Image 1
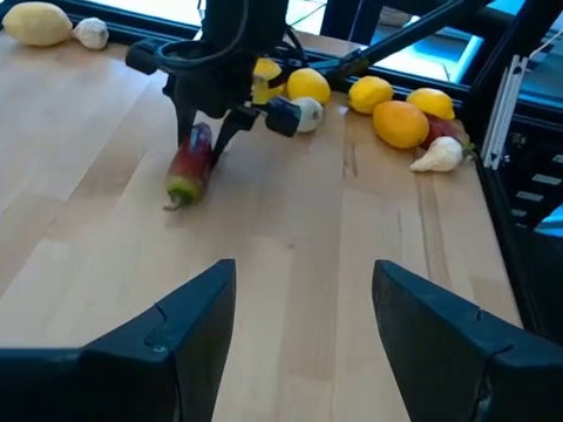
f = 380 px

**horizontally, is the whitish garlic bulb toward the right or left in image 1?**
left

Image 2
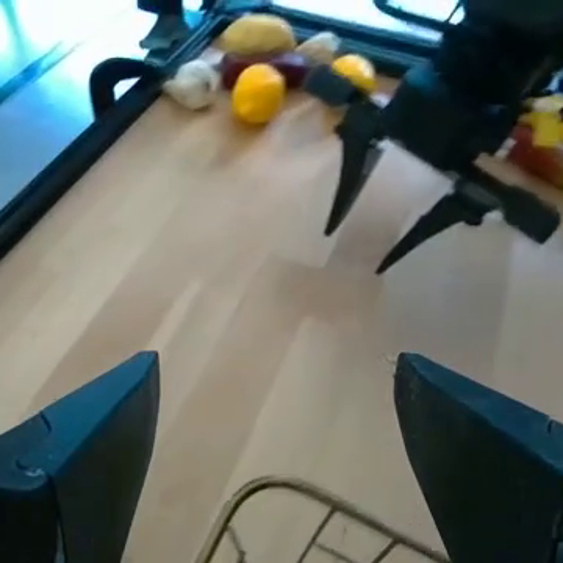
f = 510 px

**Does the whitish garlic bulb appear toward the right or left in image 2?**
left

